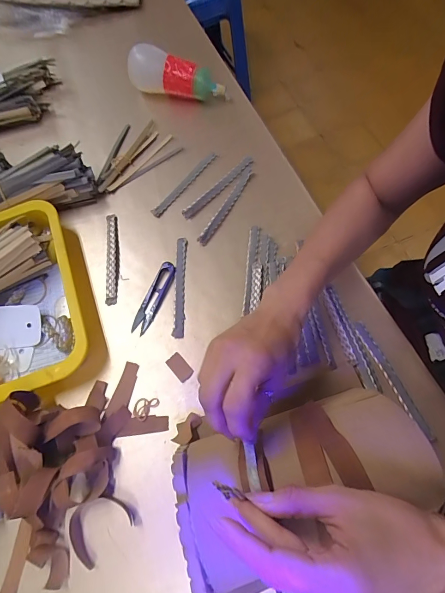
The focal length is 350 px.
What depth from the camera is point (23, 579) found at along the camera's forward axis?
1.102ft

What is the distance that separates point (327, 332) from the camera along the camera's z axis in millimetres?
407

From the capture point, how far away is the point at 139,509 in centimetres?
35.7

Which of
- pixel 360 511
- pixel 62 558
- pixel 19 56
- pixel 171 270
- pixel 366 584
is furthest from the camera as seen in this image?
pixel 19 56

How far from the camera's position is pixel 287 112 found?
1560mm

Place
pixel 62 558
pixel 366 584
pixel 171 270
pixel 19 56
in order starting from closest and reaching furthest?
pixel 366 584
pixel 62 558
pixel 171 270
pixel 19 56

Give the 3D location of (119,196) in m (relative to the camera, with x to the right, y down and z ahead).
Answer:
(-0.152, -0.149, 0.511)

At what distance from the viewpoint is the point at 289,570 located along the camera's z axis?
17.8 cm

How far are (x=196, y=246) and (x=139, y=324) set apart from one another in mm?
130

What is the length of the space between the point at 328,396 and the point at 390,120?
1.692 metres

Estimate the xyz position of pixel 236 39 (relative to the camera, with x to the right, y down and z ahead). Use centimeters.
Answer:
(5.2, -95.5, 128.2)

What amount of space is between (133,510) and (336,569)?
0.818 ft

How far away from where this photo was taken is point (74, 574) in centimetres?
33.6

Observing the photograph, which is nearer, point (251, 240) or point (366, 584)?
point (366, 584)

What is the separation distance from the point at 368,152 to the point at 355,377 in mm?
1544

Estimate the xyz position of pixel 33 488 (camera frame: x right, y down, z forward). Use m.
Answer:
(-0.180, 0.183, 0.329)

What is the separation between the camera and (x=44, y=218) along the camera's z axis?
1.554 feet

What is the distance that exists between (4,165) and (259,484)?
57.4cm

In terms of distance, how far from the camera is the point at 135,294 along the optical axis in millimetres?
451

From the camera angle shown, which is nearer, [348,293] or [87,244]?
[348,293]

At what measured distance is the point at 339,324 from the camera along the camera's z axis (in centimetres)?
40.8

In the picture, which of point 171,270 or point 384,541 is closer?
point 384,541

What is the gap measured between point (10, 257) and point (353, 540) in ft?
1.462
